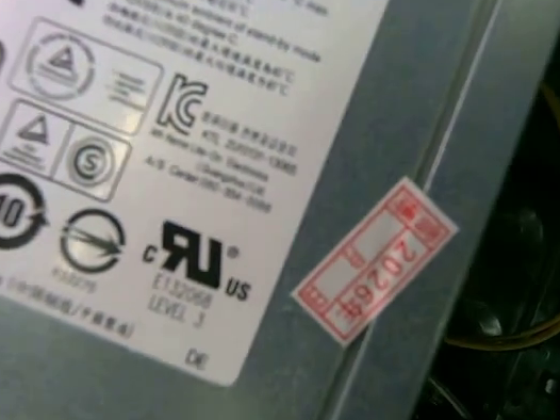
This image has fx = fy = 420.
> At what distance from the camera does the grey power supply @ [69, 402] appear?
Depth: 3.8 centimeters.
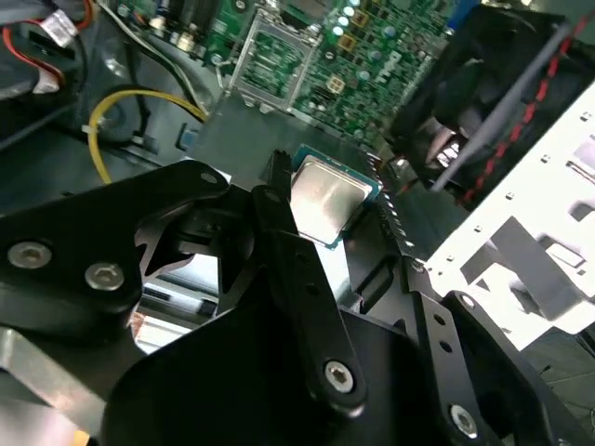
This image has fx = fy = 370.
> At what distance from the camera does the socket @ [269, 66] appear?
Depth: 29.1 centimeters.
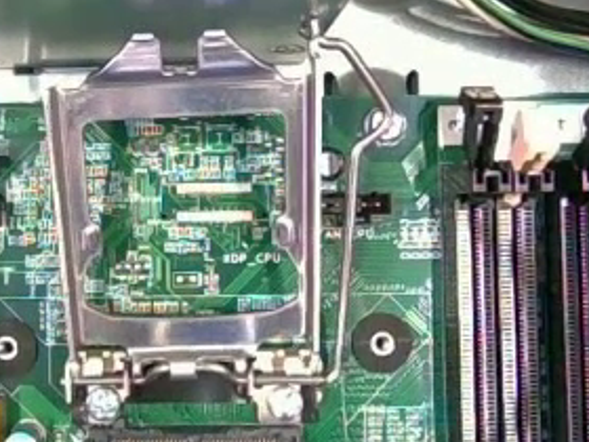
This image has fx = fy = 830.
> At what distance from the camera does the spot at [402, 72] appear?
Depth: 18.3 centimeters.
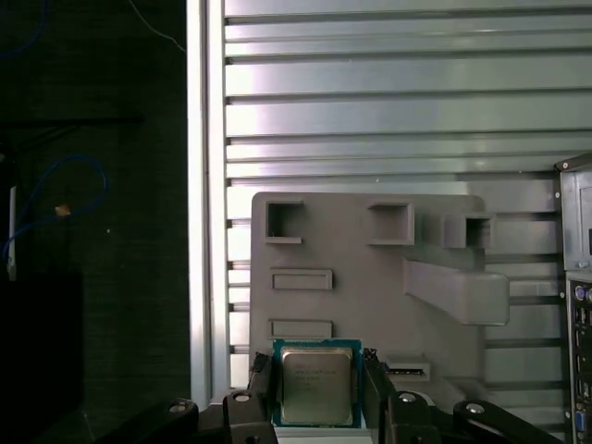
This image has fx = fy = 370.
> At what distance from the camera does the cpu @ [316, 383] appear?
Depth: 14.9 centimeters.
